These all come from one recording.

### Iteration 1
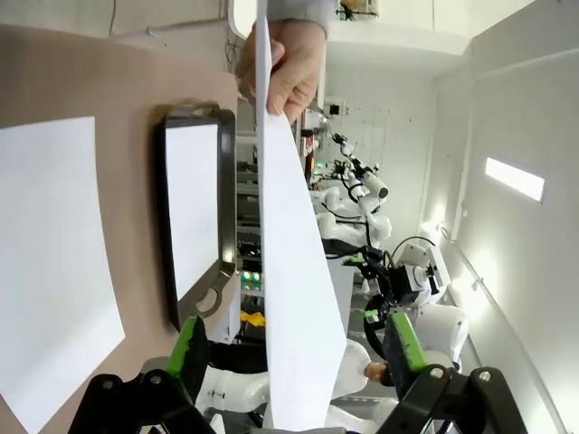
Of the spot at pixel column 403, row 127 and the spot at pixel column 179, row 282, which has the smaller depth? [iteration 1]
the spot at pixel column 179, row 282

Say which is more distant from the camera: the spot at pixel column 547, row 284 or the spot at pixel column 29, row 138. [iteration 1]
the spot at pixel column 547, row 284


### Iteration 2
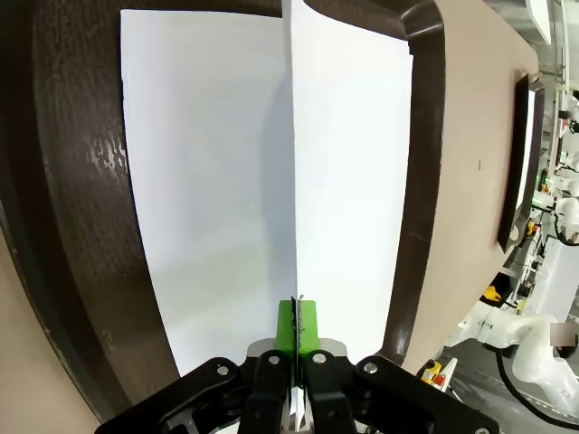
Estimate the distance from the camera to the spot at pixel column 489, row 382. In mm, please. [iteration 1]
approx. 79 millimetres

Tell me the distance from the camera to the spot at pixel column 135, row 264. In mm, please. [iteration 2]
approx. 141 millimetres

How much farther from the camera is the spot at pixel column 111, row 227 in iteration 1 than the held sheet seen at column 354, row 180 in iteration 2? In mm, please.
140 millimetres

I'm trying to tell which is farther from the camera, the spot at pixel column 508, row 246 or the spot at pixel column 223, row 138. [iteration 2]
the spot at pixel column 508, row 246

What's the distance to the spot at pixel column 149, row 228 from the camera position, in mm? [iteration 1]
approx. 452 millimetres

